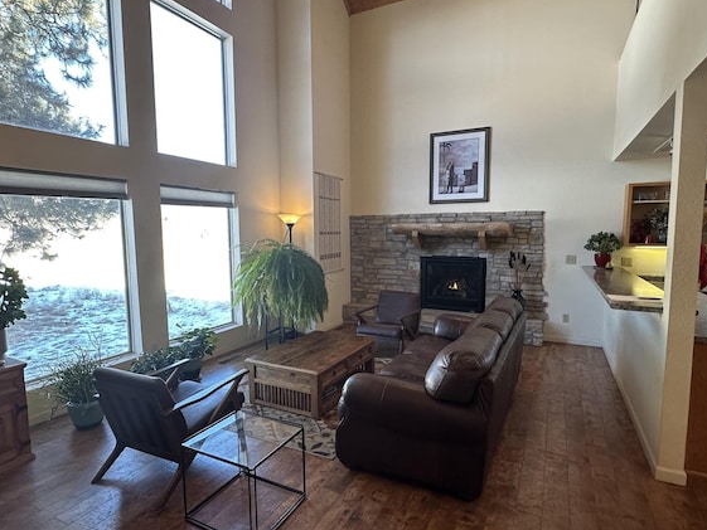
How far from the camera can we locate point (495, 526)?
6.65 feet

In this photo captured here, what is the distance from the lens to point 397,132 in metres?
6.16

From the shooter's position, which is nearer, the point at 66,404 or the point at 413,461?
the point at 413,461

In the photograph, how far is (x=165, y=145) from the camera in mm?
4169

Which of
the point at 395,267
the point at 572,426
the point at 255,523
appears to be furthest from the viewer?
the point at 395,267

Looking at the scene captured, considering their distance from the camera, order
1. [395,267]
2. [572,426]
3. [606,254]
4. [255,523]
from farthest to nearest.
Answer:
[395,267]
[606,254]
[572,426]
[255,523]

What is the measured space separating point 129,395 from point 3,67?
268cm

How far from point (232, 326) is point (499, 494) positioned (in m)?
3.70

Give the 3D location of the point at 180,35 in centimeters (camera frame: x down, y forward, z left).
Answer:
(-253, 435, 191)

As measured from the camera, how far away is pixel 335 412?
3.33 metres

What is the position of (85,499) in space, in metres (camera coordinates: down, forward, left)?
(1.35, 2.21, 1.54)

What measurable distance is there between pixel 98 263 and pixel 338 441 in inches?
109

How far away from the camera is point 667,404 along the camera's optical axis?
7.91 ft

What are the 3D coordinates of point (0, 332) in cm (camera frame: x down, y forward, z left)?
(45, 253, 232)

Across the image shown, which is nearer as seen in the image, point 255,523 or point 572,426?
point 255,523

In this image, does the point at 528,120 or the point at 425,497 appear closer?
the point at 425,497

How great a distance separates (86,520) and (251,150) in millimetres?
4310

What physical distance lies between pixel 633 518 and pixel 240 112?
5264mm

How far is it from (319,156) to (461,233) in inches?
89.9

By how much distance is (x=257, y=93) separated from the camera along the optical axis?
532 centimetres

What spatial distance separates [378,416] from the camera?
90.4 inches

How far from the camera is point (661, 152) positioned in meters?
4.50

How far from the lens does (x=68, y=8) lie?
3.31 m
